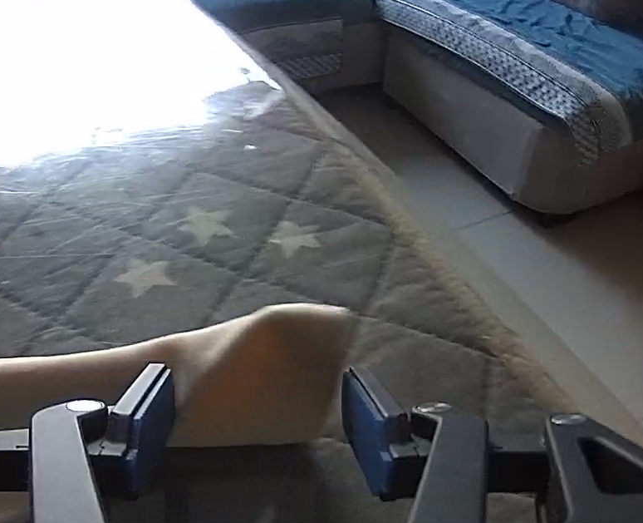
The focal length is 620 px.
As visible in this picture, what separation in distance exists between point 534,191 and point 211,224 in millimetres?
1253

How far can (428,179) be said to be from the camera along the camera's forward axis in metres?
1.551

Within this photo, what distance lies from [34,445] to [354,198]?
0.209 m

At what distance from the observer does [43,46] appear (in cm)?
39.8

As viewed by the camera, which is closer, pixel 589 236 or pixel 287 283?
pixel 287 283

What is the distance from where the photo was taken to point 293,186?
28.0cm

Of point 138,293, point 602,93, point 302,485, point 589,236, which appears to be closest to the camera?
point 302,485

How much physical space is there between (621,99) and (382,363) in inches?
47.46

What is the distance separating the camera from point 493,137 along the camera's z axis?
1426 mm

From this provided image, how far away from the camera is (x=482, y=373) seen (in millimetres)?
206

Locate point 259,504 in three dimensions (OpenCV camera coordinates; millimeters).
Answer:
(-16, 68, 162)

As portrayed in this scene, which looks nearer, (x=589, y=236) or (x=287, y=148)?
(x=287, y=148)

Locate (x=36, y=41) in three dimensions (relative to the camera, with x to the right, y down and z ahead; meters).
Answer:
(-0.210, -0.164, 0.404)

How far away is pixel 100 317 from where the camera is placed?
21.1cm

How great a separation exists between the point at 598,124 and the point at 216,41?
1009 millimetres

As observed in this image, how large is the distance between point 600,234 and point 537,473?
1.505 meters

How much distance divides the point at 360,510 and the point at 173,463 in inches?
2.10

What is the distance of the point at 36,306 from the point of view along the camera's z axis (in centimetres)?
21.1

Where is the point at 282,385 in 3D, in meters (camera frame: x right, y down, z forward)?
(-0.009, 0.031, 0.154)

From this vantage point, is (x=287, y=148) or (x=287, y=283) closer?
(x=287, y=283)

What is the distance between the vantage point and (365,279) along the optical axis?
0.236 m

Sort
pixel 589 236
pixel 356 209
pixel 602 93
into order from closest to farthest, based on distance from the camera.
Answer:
pixel 356 209 < pixel 602 93 < pixel 589 236

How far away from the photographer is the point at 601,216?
1.486 meters
